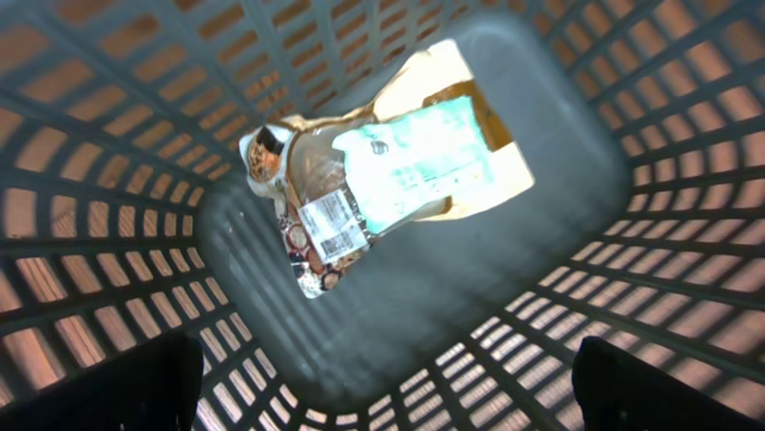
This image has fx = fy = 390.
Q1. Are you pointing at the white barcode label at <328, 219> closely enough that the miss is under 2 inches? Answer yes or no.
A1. No

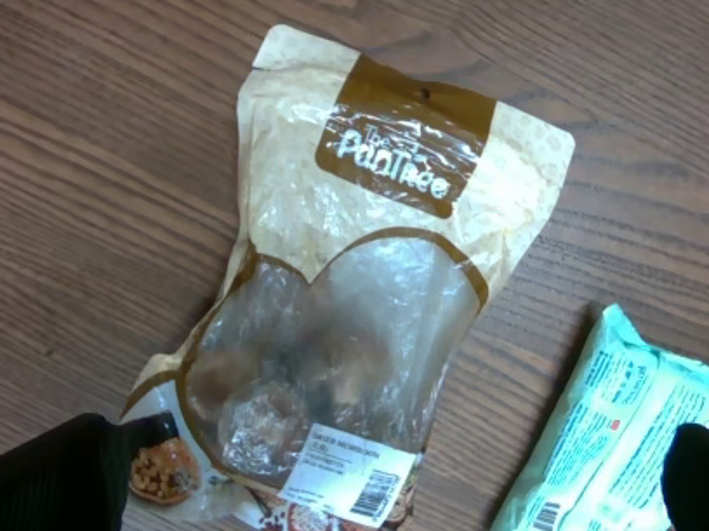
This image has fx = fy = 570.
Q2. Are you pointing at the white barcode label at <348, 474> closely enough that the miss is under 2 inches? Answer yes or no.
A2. No

